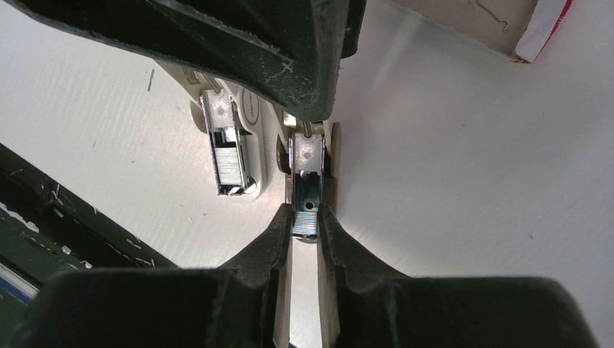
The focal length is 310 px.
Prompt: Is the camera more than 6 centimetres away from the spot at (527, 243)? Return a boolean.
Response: True

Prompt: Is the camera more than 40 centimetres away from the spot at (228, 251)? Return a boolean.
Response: False

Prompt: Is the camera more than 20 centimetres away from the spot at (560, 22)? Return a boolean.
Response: False

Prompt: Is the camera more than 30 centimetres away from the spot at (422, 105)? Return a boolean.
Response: False

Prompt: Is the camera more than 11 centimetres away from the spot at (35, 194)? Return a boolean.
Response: True

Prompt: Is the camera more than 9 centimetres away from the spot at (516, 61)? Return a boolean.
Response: True

